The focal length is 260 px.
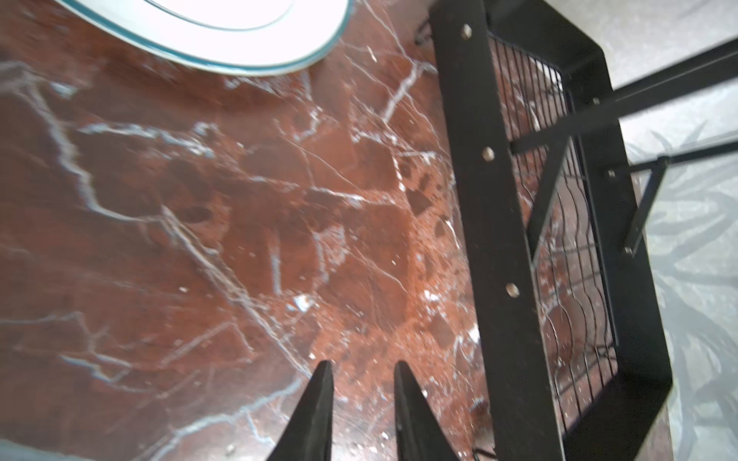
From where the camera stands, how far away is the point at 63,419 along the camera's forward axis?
110mm

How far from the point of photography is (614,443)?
0.791ft

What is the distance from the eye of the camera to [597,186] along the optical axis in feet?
1.182

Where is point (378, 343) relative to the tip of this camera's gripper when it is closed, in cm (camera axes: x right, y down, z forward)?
(0.8, 2.9, 9.7)

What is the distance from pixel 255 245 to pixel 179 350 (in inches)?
2.44

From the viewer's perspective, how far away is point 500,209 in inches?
7.44

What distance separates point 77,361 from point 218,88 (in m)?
0.149

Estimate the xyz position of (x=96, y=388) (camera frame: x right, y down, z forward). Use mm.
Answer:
(-122, 67, 116)

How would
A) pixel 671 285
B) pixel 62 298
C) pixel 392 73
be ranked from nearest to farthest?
pixel 62 298
pixel 392 73
pixel 671 285

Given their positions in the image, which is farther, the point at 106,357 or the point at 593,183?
the point at 593,183

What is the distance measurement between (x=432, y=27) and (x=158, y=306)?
0.284m

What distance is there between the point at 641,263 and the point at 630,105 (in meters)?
0.305

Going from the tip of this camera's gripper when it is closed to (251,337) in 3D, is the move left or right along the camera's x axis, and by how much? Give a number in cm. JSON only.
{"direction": "left", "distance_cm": 6.8}

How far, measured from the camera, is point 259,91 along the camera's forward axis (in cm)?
17.4

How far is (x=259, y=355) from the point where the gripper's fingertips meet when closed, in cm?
8.7

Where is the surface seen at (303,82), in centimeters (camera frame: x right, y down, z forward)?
(-4.7, -10.1, 19.1)

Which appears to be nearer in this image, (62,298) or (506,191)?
(62,298)

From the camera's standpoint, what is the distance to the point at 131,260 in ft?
0.421

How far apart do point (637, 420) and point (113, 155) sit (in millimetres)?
477

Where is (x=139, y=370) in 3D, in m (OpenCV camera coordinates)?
(-0.110, 0.064, 0.124)

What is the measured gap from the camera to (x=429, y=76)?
26.3cm

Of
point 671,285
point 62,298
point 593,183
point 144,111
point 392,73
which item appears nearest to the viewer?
point 62,298

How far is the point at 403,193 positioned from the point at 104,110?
19.1 cm

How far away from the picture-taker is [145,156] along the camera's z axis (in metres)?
0.137

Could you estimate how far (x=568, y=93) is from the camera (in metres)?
0.381

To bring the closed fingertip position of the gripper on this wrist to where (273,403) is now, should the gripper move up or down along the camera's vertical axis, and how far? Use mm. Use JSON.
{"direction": "down", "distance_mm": 45}

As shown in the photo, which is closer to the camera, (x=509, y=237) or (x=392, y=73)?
(x=509, y=237)
